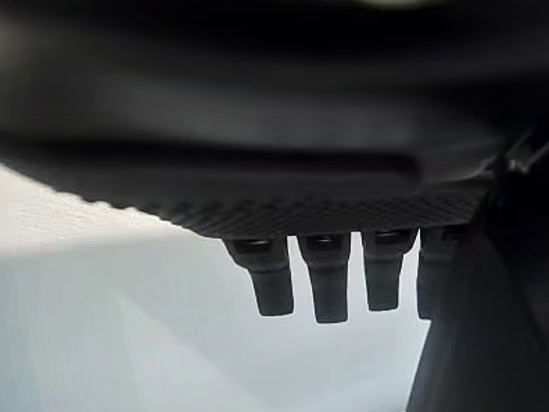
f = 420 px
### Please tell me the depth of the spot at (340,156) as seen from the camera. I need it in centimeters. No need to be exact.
Approximately 6 centimeters.

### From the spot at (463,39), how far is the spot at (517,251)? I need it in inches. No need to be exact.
Somewhere around 1 inch.

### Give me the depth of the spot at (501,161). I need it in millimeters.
Somewhere near 60 millimeters.

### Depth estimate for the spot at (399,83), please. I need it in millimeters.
53 millimeters or so.

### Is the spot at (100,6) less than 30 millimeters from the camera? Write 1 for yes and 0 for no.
0

